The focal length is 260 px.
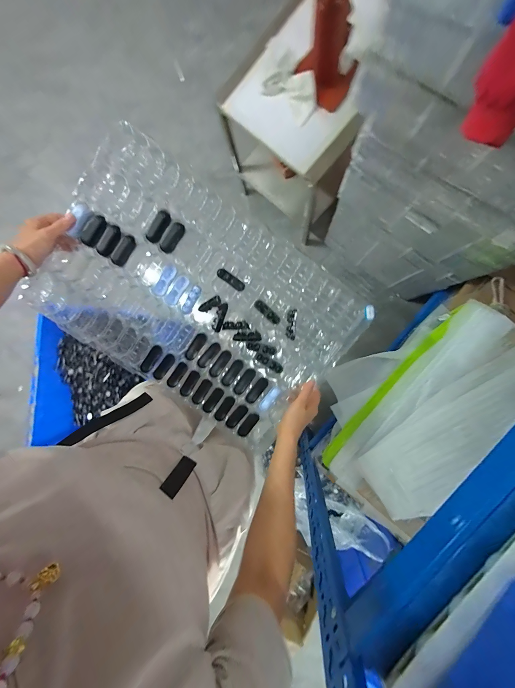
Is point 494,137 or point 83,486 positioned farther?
point 494,137

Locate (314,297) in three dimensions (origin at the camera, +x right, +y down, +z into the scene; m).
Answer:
(0.115, -0.094, 0.529)

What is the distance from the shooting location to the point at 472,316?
62.4cm

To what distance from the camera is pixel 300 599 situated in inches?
44.70

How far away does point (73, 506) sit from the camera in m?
0.218

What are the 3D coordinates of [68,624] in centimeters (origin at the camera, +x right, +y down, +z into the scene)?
(-11.8, 17.3, 16.3)

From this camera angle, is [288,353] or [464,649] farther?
[288,353]

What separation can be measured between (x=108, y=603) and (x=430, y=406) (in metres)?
0.641

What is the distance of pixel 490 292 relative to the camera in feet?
2.446

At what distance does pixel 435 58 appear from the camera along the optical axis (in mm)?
391

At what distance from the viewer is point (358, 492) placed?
674 mm

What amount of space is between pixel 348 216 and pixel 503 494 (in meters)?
1.028

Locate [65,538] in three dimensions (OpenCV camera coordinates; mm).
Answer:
(-143, 145, 197)

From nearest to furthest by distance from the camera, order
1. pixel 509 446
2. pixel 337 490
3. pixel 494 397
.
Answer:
pixel 509 446
pixel 494 397
pixel 337 490

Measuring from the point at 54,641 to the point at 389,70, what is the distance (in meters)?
0.781

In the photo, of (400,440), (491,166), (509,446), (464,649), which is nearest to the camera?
(464,649)

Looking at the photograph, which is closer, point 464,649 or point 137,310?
point 464,649

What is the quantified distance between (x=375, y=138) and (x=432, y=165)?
13.6cm

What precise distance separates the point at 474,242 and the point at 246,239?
549mm

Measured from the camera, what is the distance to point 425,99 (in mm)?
444

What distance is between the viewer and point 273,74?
0.739 m

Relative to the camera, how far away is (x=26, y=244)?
45.0cm

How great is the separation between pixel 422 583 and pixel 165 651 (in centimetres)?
31.1
